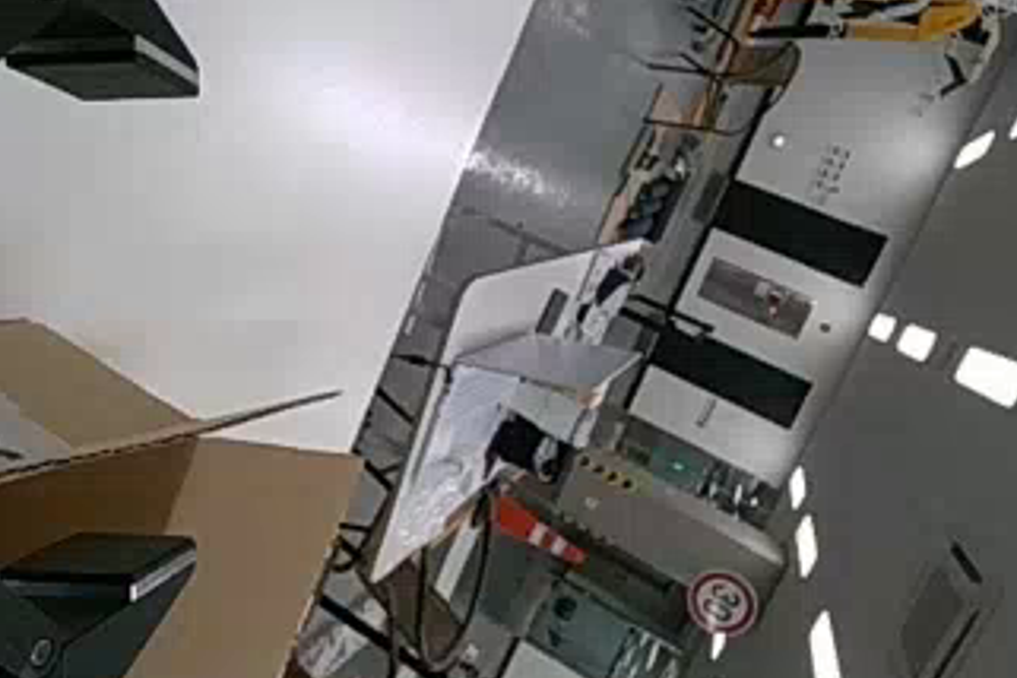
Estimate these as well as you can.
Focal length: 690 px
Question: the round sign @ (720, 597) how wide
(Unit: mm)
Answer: 438 mm

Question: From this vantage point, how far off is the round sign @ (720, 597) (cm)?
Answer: 464 cm

